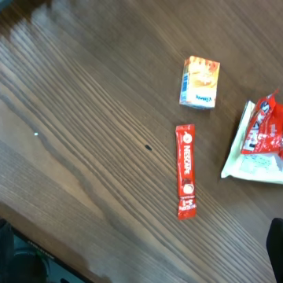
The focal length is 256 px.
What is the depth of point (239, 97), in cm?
45.2
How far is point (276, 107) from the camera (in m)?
0.402
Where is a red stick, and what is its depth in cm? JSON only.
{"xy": [186, 172], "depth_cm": 41.6}
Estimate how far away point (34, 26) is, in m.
0.350
